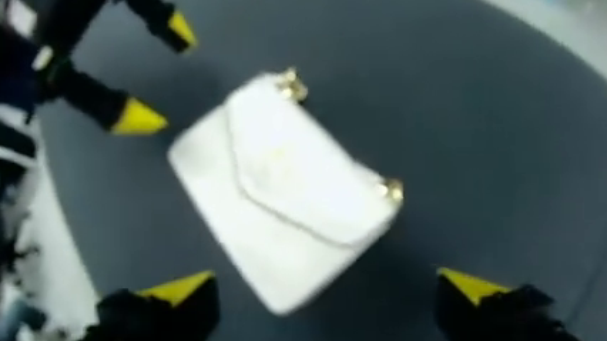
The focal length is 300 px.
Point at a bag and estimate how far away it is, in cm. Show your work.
Pixel: (284, 186)
Opposite edges: (219, 243), (333, 137)
Size in the image = √((333 - 219)² + (243 - 137)²) = 156 px
Actual size ≈ 13.9 cm
Depth = focal length × actual size / size in the image = 300 × 13.9 / 156 = 26.7 cm
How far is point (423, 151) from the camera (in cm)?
30.1
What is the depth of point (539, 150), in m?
0.273
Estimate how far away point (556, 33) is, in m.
1.203
